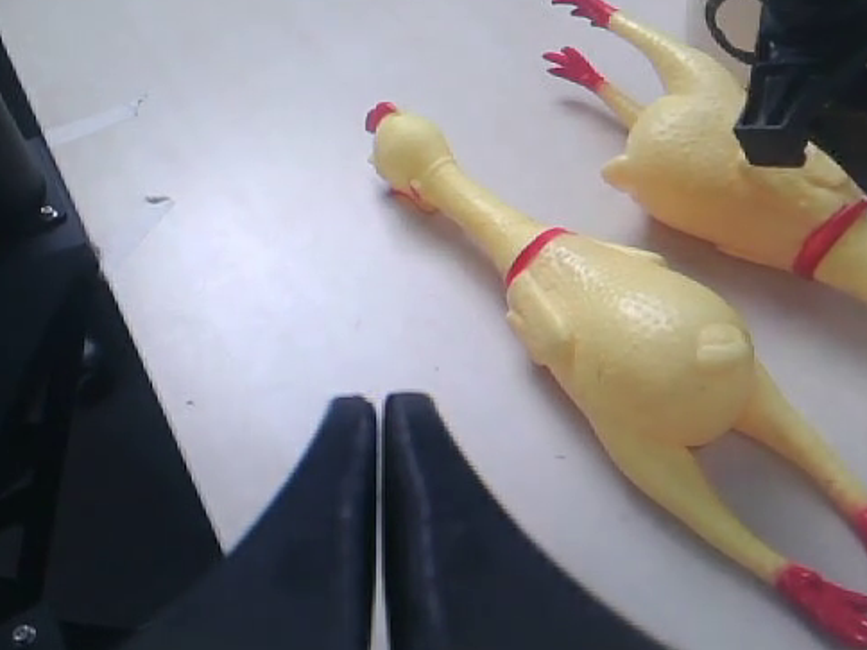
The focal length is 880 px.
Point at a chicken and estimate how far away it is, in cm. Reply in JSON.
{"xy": [654, 357], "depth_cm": 39.2}
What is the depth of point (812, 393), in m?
0.451
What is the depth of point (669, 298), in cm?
41.0
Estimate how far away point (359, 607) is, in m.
0.072
